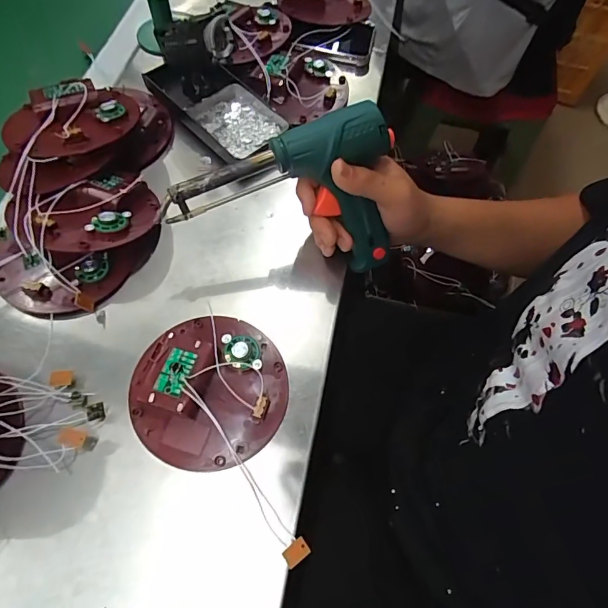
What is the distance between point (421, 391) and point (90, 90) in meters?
0.456

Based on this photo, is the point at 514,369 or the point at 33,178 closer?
the point at 514,369

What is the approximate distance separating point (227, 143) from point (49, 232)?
0.632 ft

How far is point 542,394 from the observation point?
266mm

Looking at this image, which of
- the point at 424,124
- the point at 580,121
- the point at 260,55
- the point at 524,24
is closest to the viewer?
the point at 260,55

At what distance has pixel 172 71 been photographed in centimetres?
46.9

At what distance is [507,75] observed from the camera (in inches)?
34.65

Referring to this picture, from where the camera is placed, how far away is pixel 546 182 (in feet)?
5.232

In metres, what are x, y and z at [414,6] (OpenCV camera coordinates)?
(0.209, -0.560, 0.796)

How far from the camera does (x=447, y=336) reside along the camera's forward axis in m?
0.603

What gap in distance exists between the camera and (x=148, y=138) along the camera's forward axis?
0.449 m

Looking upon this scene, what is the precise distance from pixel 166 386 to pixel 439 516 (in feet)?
0.865

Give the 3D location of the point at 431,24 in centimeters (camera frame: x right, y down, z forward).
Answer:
(24.9, -54.7, 82.6)

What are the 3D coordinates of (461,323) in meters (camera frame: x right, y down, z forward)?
(0.226, 0.029, 0.606)

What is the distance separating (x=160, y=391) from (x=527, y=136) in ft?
4.833

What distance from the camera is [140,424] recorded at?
0.327 m

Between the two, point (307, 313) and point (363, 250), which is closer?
point (363, 250)

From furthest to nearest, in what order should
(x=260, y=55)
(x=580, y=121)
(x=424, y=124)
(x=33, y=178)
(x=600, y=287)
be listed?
(x=580, y=121) > (x=424, y=124) > (x=260, y=55) > (x=33, y=178) > (x=600, y=287)

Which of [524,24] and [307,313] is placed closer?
[307,313]

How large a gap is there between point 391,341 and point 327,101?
12.89 inches

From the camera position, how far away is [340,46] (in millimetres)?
530

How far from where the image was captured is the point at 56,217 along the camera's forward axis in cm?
35.7

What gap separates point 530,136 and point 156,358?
146.7 centimetres
